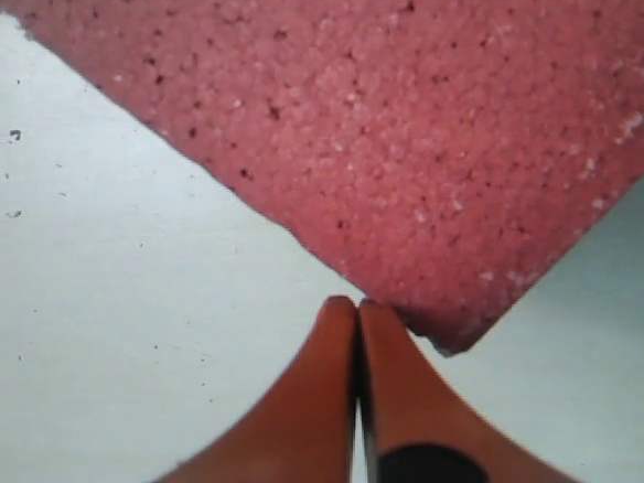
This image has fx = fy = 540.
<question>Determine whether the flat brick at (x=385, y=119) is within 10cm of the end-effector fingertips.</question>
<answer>Yes</answer>
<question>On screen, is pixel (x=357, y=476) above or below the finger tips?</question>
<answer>Below</answer>
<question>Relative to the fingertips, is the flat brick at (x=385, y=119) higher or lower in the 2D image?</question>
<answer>Higher</answer>
